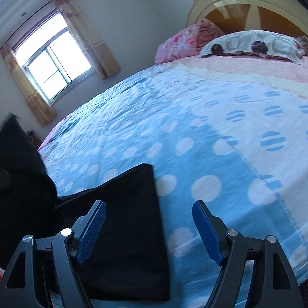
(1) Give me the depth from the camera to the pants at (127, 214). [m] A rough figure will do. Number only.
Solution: 0.16
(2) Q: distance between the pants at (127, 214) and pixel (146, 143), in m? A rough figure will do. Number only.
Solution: 0.14
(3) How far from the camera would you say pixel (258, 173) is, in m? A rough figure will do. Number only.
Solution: 0.11
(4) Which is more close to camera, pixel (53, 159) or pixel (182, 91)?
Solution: pixel (182, 91)
